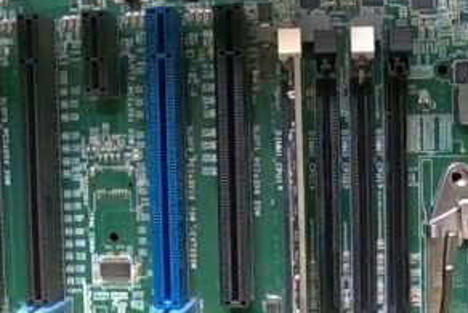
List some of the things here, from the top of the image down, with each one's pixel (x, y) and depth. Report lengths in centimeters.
black expansion slot: [229, 21], 18.7 cm
black expansion slot: [36, 34], 19.2 cm

